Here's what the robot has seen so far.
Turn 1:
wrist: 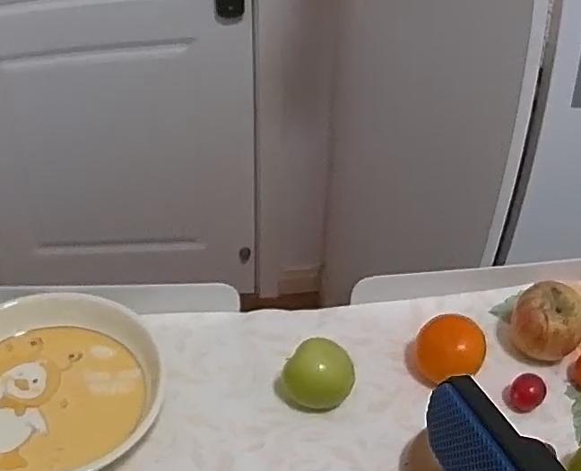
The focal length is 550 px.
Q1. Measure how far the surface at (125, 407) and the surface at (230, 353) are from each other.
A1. 0.104 meters

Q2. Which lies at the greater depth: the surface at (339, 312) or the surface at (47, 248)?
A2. the surface at (47, 248)

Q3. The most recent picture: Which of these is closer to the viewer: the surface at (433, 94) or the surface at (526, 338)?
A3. the surface at (526, 338)

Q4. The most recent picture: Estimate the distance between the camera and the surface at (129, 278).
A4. 1.542 meters

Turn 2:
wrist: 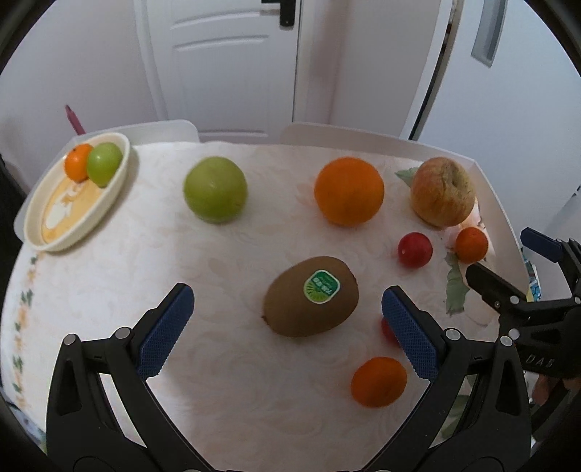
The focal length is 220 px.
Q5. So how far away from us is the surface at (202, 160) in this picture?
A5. 0.169 meters

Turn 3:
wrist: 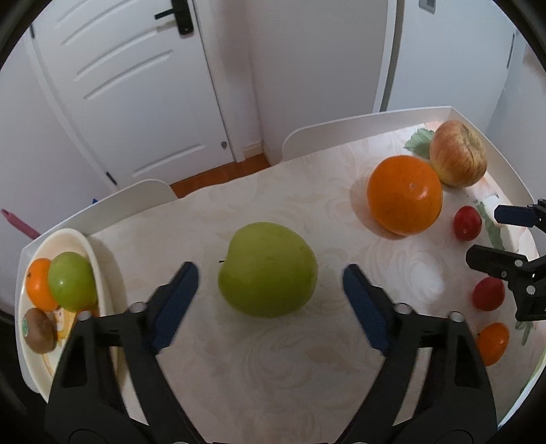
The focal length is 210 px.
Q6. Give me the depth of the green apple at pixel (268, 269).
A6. 0.094 meters

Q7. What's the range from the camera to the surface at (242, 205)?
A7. 0.170 meters

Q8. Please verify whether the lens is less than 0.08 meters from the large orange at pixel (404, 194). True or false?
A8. false

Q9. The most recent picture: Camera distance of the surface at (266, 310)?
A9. 0.096 meters

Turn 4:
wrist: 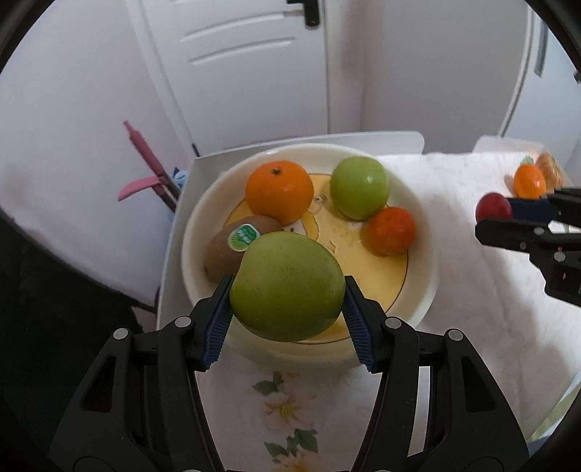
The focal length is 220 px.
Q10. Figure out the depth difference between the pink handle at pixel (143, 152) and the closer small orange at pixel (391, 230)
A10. 0.139 meters

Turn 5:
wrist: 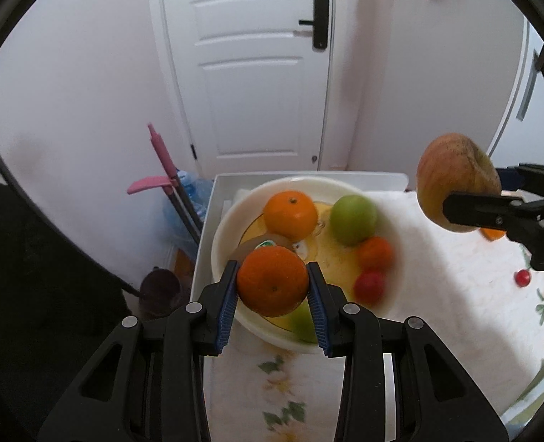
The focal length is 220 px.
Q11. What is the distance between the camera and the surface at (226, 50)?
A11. 0.755 meters

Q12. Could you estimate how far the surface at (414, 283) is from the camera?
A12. 0.206 meters

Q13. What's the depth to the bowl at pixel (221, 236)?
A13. 0.212 meters

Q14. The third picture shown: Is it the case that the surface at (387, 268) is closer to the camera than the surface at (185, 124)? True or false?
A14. true

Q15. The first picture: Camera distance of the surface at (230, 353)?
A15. 0.462 meters

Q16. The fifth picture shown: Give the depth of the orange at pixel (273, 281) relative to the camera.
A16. 0.094 meters

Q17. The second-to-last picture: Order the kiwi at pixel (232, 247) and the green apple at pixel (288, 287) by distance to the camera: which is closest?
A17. the green apple

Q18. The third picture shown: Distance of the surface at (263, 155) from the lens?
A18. 1.292 meters

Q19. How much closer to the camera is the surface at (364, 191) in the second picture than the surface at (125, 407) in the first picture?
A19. 0.233 meters

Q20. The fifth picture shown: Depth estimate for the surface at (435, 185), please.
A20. 0.110 meters

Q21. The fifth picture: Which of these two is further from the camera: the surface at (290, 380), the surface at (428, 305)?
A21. the surface at (428, 305)

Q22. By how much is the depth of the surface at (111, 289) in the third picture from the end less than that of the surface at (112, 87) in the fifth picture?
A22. 0.354 meters

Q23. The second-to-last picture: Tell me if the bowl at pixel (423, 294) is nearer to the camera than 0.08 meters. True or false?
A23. false

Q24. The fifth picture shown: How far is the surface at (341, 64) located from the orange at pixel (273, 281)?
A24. 1.090 meters

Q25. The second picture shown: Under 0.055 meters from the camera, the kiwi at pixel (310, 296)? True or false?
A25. false

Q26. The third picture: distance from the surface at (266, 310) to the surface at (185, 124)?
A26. 1.073 meters

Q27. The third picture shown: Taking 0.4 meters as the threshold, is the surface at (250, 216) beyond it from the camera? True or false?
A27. false

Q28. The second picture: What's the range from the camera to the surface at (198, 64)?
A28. 0.836 meters

